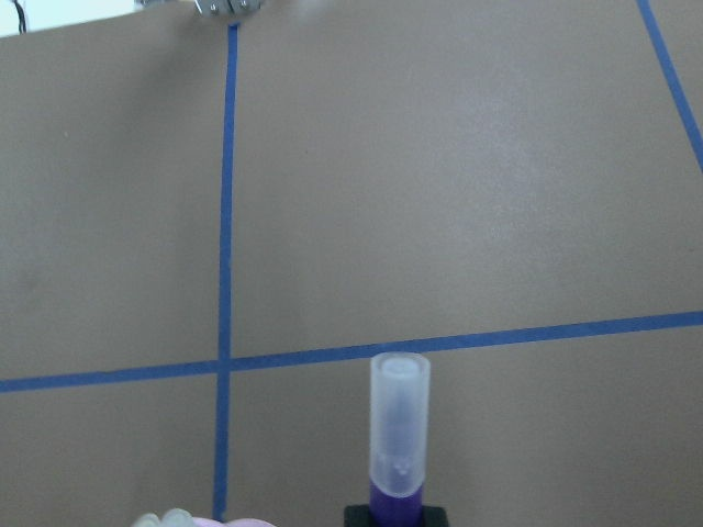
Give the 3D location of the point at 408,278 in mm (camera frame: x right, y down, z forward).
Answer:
(44, 13, 399)

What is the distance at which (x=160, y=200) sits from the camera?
18.14 inches

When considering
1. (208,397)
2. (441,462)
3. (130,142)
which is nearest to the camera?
(441,462)

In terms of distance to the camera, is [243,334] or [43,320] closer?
[243,334]

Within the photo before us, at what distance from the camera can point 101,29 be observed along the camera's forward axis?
0.56m

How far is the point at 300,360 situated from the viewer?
1.259ft

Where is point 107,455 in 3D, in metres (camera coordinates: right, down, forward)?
(-0.181, 0.143, 0.373)

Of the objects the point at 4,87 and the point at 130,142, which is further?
the point at 4,87

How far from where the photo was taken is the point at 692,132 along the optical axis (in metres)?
0.42

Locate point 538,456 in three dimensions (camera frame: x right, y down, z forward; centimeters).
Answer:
(12.4, 12.9, 33.6)

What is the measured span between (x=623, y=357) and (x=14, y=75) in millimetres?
656

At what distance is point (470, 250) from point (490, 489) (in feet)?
0.57

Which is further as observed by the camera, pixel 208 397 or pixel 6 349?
pixel 6 349

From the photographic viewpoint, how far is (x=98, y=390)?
1.296 feet

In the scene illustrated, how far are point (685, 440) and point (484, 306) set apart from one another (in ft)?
0.50

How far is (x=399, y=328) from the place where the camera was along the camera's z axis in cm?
38.4

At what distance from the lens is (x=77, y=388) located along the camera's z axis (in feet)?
1.31

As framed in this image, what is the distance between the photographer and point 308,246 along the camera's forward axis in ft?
1.39

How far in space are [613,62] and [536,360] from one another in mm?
288

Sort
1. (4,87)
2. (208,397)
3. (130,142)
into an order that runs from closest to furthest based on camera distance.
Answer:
(208,397) → (130,142) → (4,87)

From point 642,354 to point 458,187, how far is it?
185mm

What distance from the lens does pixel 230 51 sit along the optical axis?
0.52 meters

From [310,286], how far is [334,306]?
0.03 meters
